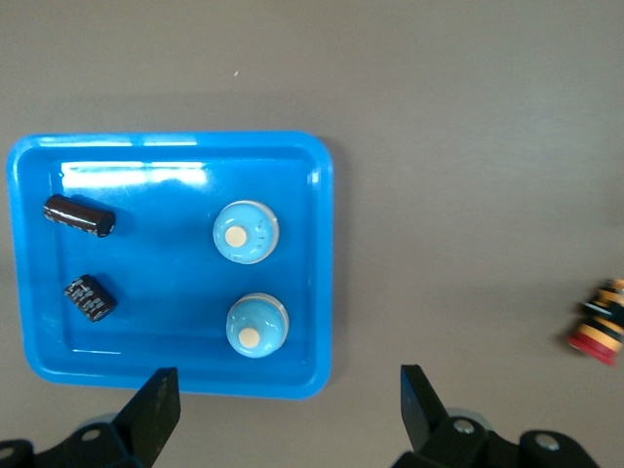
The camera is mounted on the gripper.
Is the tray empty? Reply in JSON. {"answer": "no"}
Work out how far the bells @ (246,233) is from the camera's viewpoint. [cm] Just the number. 35.0
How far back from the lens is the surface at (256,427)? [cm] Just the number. 42.2
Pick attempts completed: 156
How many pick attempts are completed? 156 pick attempts have been completed.
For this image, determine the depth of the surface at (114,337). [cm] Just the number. 42.5
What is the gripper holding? The gripper isn't holding anything.
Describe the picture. A blue tray holding two dark cylinders and two light blue domes with cream tops sits on a plain grey surface, with a black gripper at the bottom and a colourful object at the right edge.
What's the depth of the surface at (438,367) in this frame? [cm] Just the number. 39.1
